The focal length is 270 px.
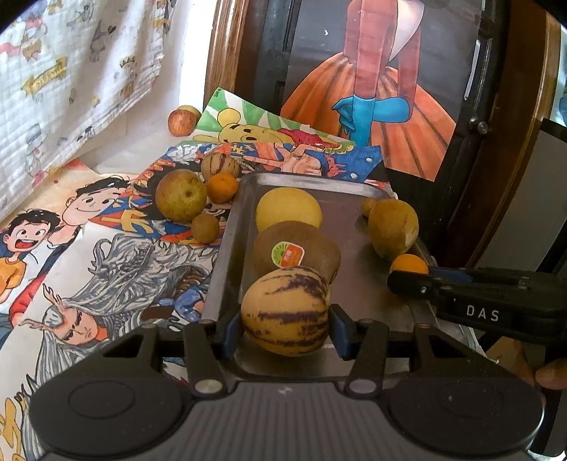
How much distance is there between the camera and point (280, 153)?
0.410m

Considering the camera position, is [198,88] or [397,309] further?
[198,88]

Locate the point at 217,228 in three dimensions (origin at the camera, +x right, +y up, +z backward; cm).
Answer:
(-6.1, 1.6, -23.3)

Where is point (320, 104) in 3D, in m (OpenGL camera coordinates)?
(0.113, 0.446, -0.737)

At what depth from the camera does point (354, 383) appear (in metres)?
0.059

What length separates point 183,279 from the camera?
0.189m

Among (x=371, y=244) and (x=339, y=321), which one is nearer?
(x=339, y=321)

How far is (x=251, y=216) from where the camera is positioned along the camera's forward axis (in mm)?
278

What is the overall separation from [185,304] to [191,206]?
9.7 cm

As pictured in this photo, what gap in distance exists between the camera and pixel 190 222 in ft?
0.828

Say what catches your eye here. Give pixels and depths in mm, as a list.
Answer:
- lemon (289, 209): 219 mm
- striped melon (285, 313): 126 mm
- metal tray (230, 228): 237 mm
- apple (181, 121): 469 mm
- green pear (180, 200): 220 mm
- small brown fruit (205, 228): 225 mm

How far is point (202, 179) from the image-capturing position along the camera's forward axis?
34.1cm

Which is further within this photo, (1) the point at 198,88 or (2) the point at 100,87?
(1) the point at 198,88

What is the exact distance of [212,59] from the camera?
1.608 feet

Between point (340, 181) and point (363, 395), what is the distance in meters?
0.342

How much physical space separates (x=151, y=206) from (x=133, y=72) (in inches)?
10.37

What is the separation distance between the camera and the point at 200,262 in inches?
8.27

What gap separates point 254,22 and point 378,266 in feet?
2.549
